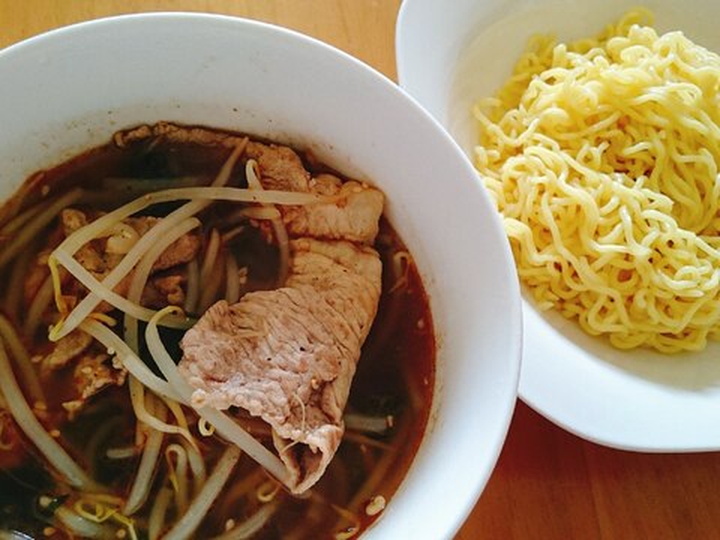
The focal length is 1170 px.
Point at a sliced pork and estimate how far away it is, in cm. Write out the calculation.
Location: (290, 318)
Endpoints: (290, 150), (293, 489)
Size in the image = √((293 - 290)² + (489 - 150)²) = 339 px
Physical size ≈ 10.5 cm
Depth = focal length × physical size / size in the image = 1170 × 10.5 / 339 = 36.2 cm
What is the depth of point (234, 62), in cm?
35.0
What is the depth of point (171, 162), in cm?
38.2
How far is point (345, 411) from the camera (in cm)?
36.6
